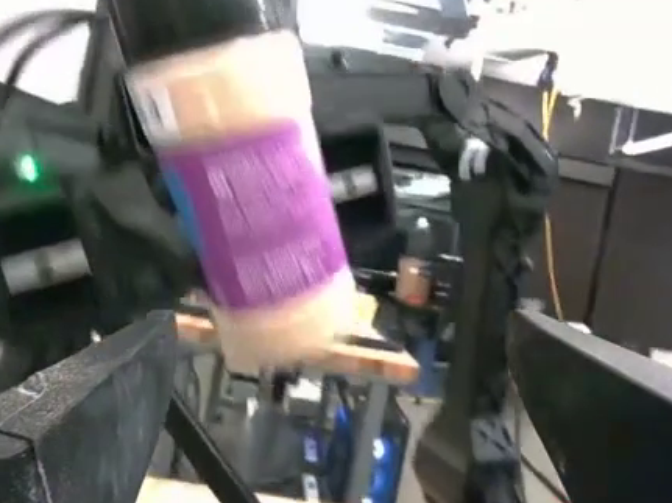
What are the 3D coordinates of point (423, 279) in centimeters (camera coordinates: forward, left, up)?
(372.0, -62.3, -20.2)

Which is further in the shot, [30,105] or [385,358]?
[385,358]

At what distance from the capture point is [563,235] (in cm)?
476.7

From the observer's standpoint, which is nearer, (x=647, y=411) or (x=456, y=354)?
(x=647, y=411)

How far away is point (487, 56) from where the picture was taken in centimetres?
405.7

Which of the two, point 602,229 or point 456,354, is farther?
point 602,229

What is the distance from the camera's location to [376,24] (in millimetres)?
3304

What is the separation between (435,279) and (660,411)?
12.192ft

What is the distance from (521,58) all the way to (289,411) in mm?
3280

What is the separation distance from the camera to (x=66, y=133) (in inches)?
10.86

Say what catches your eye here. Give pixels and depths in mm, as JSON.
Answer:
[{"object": "jar", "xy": [254, 207], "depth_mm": 147}]

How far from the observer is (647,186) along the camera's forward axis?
472.1 cm

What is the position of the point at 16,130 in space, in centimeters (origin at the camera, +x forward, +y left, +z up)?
(26.0, 17.1, 6.5)

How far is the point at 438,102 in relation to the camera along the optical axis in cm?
37.6

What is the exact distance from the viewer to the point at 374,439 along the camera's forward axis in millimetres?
1517

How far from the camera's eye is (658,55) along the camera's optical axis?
359.2 cm

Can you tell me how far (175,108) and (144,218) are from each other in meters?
0.08

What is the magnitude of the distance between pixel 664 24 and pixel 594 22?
1.306 ft
